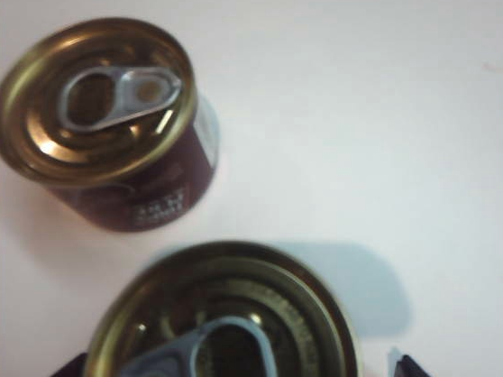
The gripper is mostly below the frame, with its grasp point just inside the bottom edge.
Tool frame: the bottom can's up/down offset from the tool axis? up: 15 millimeters
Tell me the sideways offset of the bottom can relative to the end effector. left: 3 millimeters
